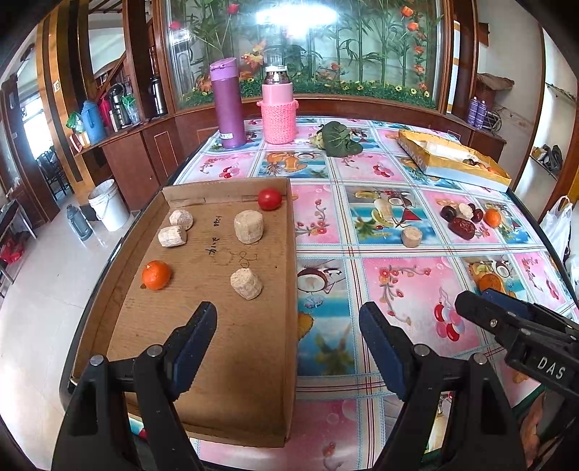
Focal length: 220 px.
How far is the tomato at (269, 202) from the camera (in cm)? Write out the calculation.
Actual size: about 3.1 cm
Endpoints: (269, 188), (269, 211)
Apparent size = 211 - 188 = 23 px
Distance = focal length * actual size / apparent size = 220 * 3.1 / 23 = 29.7 cm
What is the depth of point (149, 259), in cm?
25.2
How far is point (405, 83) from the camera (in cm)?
103.1
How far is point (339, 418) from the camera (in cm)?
13.1
